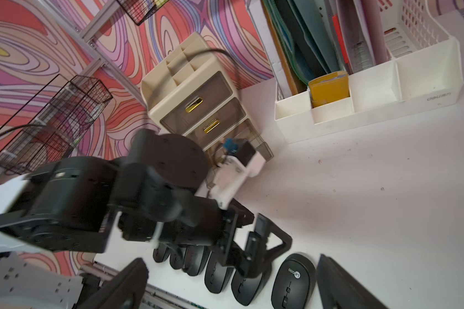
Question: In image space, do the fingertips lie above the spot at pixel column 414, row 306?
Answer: Yes.

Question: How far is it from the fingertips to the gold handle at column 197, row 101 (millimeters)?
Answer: 432 millimeters, roughly.

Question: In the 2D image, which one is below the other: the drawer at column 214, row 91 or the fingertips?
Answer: In the 2D image, the fingertips are below the drawer at column 214, row 91.

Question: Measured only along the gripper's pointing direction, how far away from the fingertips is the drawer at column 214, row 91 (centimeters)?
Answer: That'd be 42.6 centimeters.

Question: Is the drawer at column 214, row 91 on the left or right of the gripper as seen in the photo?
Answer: Left, judging by the image.

